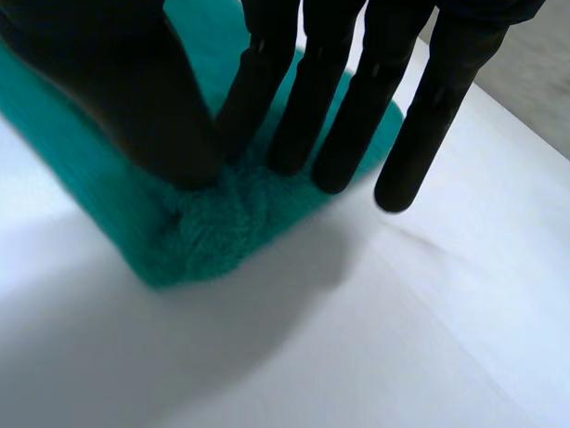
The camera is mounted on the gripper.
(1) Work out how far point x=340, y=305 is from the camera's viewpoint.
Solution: I'd estimate 15.8 centimeters.
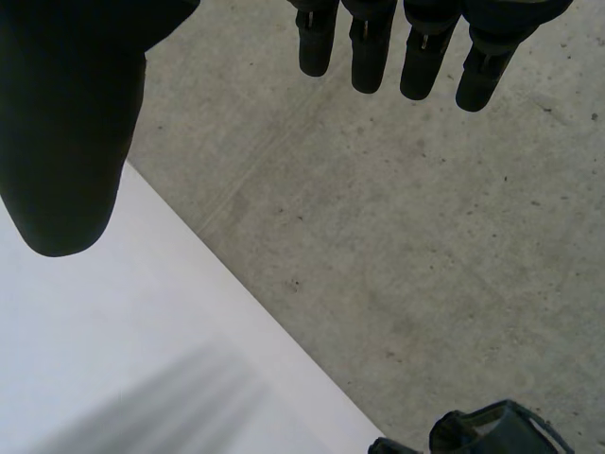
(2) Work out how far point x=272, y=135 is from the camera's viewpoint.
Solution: I'd estimate 69.4 centimeters.
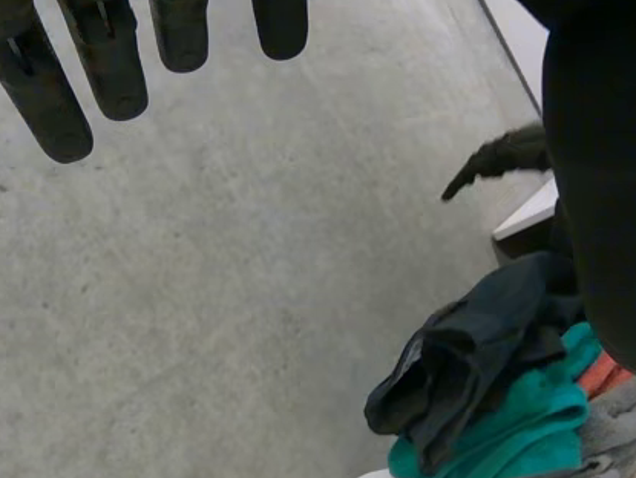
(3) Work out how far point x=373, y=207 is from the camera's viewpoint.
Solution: I'd estimate 131.8 centimeters.
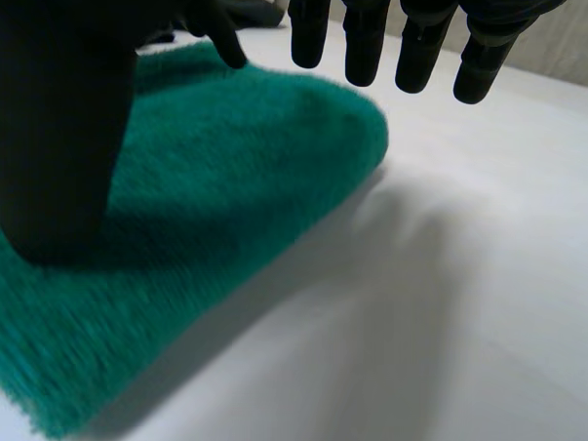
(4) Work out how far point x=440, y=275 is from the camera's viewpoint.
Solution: I'd estimate 17.2 centimeters.
